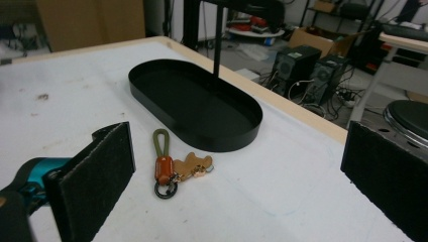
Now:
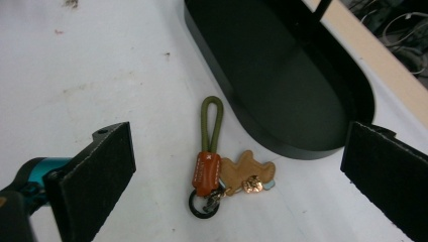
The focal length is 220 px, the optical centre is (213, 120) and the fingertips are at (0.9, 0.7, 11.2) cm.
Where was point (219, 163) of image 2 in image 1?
[172, 162]
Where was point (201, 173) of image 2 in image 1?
[160, 169]
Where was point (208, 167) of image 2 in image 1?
[164, 165]
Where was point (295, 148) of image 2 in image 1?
[224, 139]
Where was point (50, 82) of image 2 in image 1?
[31, 144]
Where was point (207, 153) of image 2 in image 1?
[162, 157]
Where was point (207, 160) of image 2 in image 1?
[163, 161]
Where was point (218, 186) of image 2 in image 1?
[174, 174]
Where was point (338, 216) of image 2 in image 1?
[262, 176]
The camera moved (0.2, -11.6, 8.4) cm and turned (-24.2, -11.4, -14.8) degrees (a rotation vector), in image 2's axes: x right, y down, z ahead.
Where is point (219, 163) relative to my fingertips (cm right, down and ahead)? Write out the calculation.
Same point in image 1: (172, 162)
Lens distortion: small
Corrected for the turn = (172, 162) rotated by (24.2, 11.4, 14.8) degrees = (219, 62)
Parallax in y = 62 − 163 = -101 px
Pixels from centre = 62 − 120 = -58 px
Depth = (focal length × move down − pixels from centre × move ahead) / parallax = (220 × (-11.6) − (-58) × 8.4) / (-101) = (-2552 − (-487.2)) / (-101) = -2064.8 / (-101) = 20.4 cm
Right of the camera = (x − centre x) × depth / focal length = (219 − 213) × 20.4 / 220 = 0.6 cm
Down from the camera = (y − centre y) × depth / focal length = (163 − 120) × 20.4 / 220 = 4.0 cm
From the fingertips = (right, down, depth) − fingertips = (0.6, 4.0, 20.4) − (0.9, 0.7, 11.2) = (-0.3, 3.3, 9.2) cm
Between the fingers? no
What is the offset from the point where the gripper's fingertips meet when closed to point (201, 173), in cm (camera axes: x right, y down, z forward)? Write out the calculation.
Same point in image 1: (160, 169)
Lens distortion: small
Corrected for the turn = (160, 169) rotated by (24.2, 11.4, 14.8) degrees = (206, 66)
Parallax in y = 66 − 173 = -107 px
Pixels from centre = 66 − 120 = -54 px
Depth = (focal length × move down − pixels from centre × move ahead) / parallax = (220 × (-11.6) − (-54) × 8.4) / (-107) = (-2552 − (-453.6)) / (-107) = -2098.4 / (-107) = 19.6 cm
Right of the camera = (x − centre x) × depth / focal length = (201 − 213) × 19.6 / 220 = -1.1 cm
Down from the camera = (y − centre y) × depth / focal length = (173 − 120) × 19.6 / 220 = 4.7 cm
From the fingertips = (right, down, depth) − fingertips = (-1.1, 4.7, 19.6) − (0.9, 0.7, 11.2) = (-2.0, 4.0, 8.4) cm
Between the fingers? no
